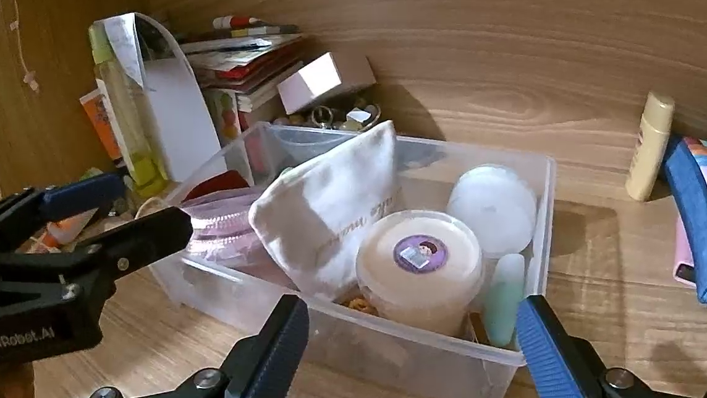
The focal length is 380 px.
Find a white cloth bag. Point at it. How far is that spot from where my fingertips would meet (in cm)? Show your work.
Where the fingertips would meet: at (413, 314), depth ≈ 12.9 cm
White cloth bag: at (315, 216), depth ≈ 22.3 cm
Ahead = object depth − fingertip depth = 22.3 − 12.9 = 9.4 cm
Right of the fingertips ≈ -5.7 cm
Down from the fingertips ≈ -3.2 cm
Distance = √(ahead² + right² + down²) = √(9.4² + (-5.7)² + (-3.2)²) = 11.4 cm
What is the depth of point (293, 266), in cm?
20.7
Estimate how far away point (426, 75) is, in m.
0.37
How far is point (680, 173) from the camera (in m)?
0.27
